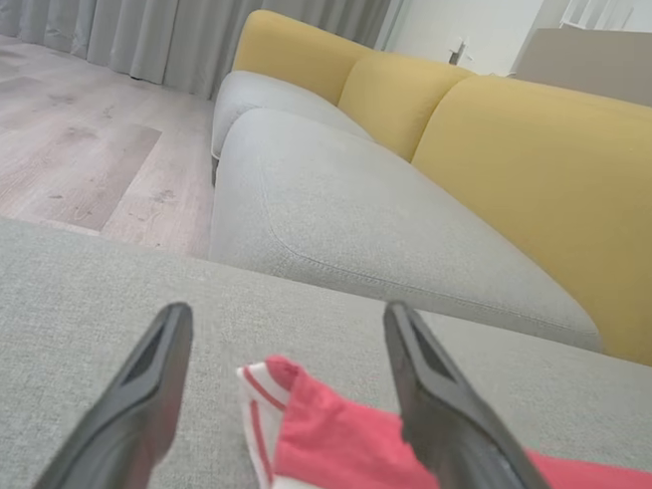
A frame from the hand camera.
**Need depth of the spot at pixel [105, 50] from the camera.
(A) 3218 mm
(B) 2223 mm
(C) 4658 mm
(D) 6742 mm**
(A)

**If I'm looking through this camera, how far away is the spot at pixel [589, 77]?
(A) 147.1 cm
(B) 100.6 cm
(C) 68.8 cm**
(A)

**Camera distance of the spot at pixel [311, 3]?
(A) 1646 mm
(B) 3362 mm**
(B)

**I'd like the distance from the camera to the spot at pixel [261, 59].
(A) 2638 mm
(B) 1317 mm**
(A)

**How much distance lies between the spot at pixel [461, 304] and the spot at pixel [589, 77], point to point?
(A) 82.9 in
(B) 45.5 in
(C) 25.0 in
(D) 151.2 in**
(B)

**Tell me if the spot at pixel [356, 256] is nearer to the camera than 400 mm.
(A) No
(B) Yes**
(A)

